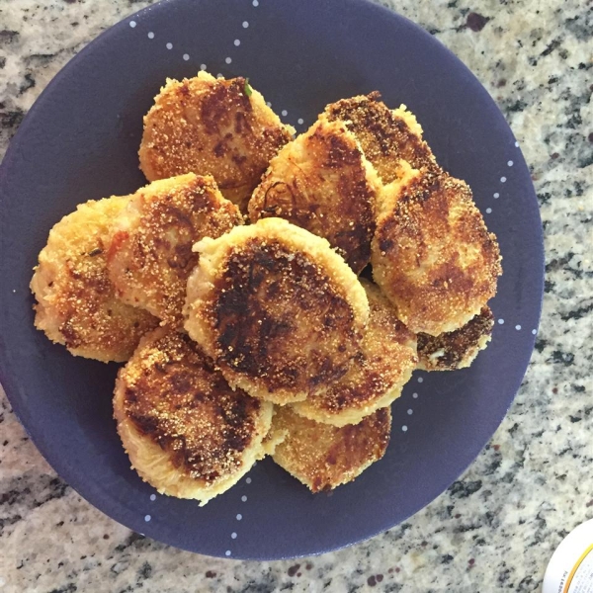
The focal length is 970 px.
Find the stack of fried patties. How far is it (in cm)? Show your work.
Location: (269, 286)
Opposite edges: (75, 353), (474, 211)
Size in pixels = √((474 − 75)² + (353 − 211)²) = 424 px
Actual size ≈ 19.5 cm
Distance from the camera = focal length × actual size ÷ size in pixels = 970 × 19.5 ÷ 424 = 44.6 cm
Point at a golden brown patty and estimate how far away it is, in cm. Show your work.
Location: (276, 309)
Opposite edges: (209, 240), (339, 377)
Size in pixels = √((339 − 209)² + (377 − 240)²) = 189 px
Actual size ≈ 8.4 cm
Distance from the camera = focal length × actual size ÷ size in pixels = 970 × 8.4 ÷ 189 = 43.1 cm
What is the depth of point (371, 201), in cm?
45.1
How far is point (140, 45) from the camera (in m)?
0.460
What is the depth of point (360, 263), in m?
0.462
